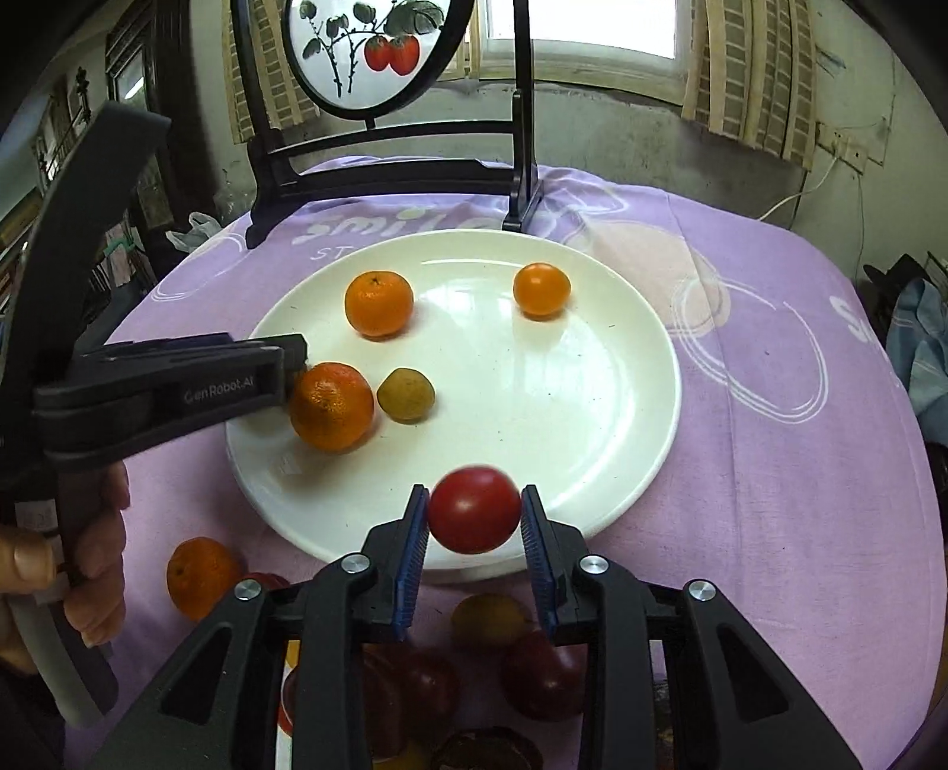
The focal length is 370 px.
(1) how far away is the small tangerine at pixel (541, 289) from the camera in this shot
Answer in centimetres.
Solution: roughly 22.1 centimetres
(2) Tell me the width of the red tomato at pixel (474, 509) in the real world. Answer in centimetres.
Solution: roughly 2.9 centimetres
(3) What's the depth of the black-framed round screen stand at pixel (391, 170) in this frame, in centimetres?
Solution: roughly 34.7 centimetres
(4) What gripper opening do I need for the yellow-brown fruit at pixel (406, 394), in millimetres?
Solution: roughly 29 millimetres
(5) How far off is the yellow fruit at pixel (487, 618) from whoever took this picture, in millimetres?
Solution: roughly 119 millimetres
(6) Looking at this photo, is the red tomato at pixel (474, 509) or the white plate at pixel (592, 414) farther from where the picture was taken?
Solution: the white plate
